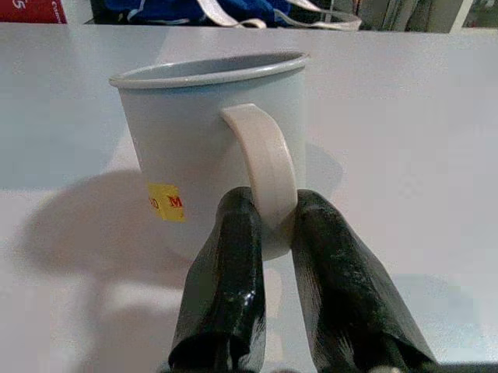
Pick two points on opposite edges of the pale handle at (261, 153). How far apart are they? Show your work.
Physical size ≈ 4.5 cm
Edges: (246, 104), (290, 240)
Apparent size = √((290 - 246)² + (240 - 104)²) = 143 px
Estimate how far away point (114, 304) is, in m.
0.130
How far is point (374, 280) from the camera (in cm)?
6.2
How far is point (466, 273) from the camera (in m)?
0.150
